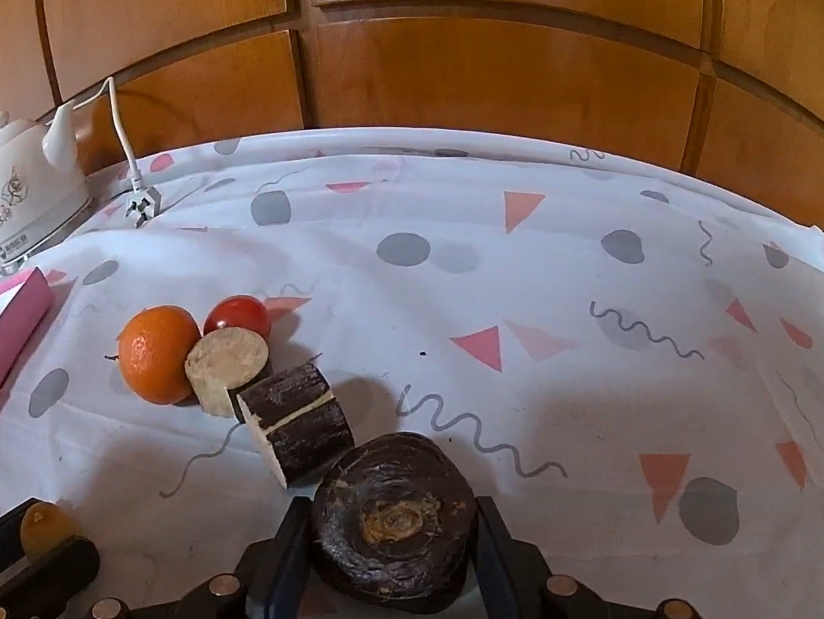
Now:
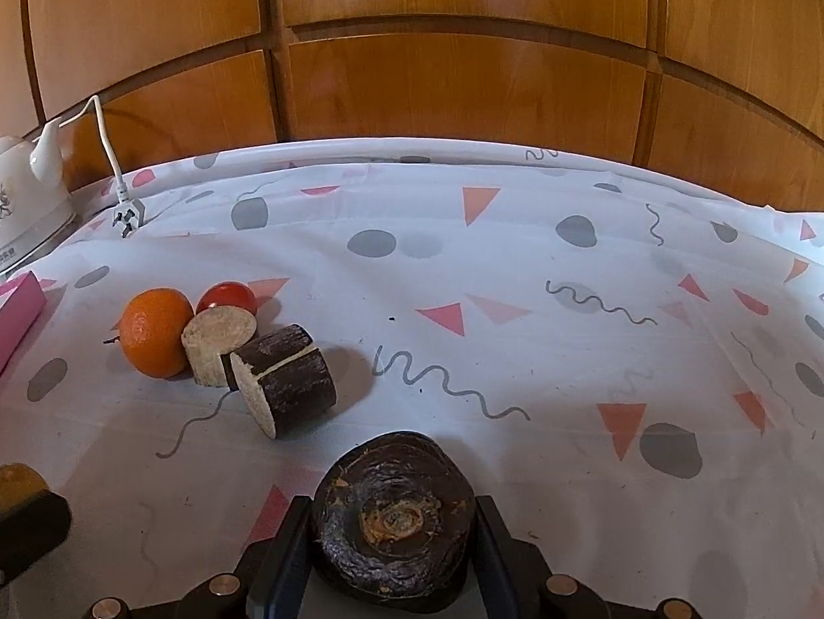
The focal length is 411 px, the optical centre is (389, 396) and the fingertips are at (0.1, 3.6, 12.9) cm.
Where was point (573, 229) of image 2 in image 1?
[619, 243]
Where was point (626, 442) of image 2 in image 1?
[666, 501]
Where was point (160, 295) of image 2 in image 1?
[163, 315]
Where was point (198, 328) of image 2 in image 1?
[204, 354]
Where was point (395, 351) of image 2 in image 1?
[425, 393]
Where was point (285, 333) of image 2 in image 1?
[298, 376]
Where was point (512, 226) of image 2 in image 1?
[555, 237]
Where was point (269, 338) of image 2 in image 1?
[281, 381]
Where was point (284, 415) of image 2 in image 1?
[296, 471]
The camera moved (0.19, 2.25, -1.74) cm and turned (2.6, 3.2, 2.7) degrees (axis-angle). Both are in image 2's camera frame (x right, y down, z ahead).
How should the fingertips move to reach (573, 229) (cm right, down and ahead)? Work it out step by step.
Match in image 1: (619, 243)
Lens distortion: significant, but it mostly cancels in the depth
Without the rotation = (619, 243) rotated by (-2.6, -3.2, -2.7) degrees = (580, 258)
Shift in y = 258 - 229 = 29 px
Pixels from centre = 258 - 396 = -138 px
Depth = (focal length × move down - pixels from centre × move ahead) / shift = (411 × 2.25 - (-138) × (-1.74)) / 29 = (924.75 - 240.12) / 29 = 684.63 / 29 = 23.6 cm
Right of the camera ≈ 12.2 cm
Down from the camera ≈ -11.0 cm
Offset = (right, down, depth) - fingertips = (12.2, -11.0, 23.6) - (0.1, 3.6, 12.9) = (12.1, -14.6, 10.7) cm
Would the fingertips close on that exact spot? no
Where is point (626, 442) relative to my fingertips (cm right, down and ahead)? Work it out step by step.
Match in image 1: (666, 501)
Lens distortion: too large to triangulate
Depth ≈ 13.8 cm
Right of the camera ≈ 9.1 cm
Down from the camera ≈ 1.8 cm
Offset = (right, down, depth) - fingertips = (9.1, 1.8, 13.8) - (0.1, 3.6, 12.9) = (9.0, -1.8, 0.9) cm
Would the fingertips close on that exact spot? no
